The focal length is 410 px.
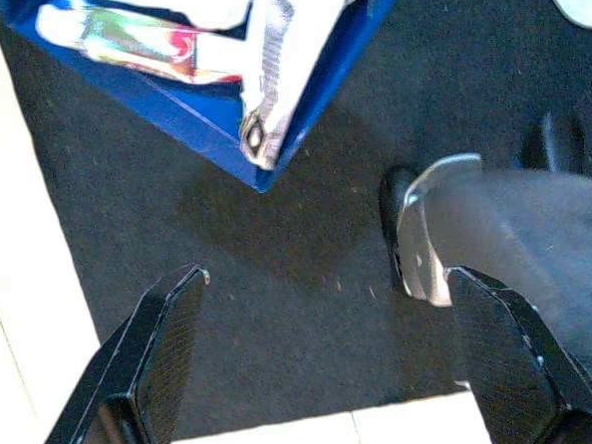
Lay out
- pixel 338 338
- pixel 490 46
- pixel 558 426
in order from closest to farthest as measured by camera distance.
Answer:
pixel 558 426
pixel 490 46
pixel 338 338

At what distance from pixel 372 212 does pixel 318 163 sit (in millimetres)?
113

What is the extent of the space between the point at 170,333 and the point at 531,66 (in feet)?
2.237

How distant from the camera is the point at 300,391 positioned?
697mm

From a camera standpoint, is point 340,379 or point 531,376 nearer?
point 531,376

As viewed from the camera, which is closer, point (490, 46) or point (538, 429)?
point (538, 429)

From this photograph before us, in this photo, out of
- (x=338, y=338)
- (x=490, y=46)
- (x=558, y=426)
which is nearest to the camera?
(x=558, y=426)

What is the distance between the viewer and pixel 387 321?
67.0 centimetres

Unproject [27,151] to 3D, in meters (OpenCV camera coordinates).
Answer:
(-0.404, -0.106, 0.615)

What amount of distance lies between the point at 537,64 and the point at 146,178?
1.987ft

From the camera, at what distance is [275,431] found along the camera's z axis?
73.7 centimetres

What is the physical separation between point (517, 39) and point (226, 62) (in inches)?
18.86

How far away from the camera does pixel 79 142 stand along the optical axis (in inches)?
23.95

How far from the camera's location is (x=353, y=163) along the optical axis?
62.3cm

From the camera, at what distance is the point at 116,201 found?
0.626 m

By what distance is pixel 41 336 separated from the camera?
67.7cm

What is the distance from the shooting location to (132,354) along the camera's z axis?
0.234 feet

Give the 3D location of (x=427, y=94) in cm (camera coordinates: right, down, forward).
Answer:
(19.5, -19.1, 60.3)

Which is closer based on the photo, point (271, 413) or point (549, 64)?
point (549, 64)

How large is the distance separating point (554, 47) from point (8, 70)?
796 millimetres

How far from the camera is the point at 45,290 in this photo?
66.1 cm

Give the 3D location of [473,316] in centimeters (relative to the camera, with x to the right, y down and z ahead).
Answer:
(4.2, 2.2, 9.6)

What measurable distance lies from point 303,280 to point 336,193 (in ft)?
0.491
